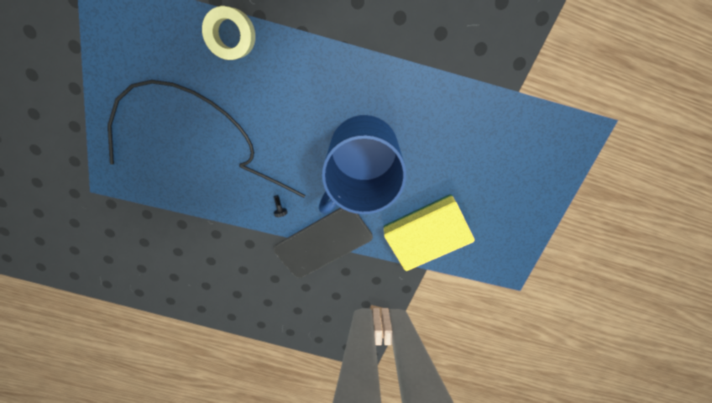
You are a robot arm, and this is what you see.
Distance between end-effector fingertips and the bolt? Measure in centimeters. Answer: About 40.4 cm
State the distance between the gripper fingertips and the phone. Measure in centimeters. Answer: About 41.9 cm
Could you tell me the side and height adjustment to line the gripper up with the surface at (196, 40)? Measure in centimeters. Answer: Left 19.5 cm, up 15.0 cm
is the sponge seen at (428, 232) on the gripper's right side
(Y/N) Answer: Y
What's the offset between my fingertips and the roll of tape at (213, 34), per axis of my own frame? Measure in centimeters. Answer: Left 16.8 cm, up 15.3 cm, forward 33.7 cm
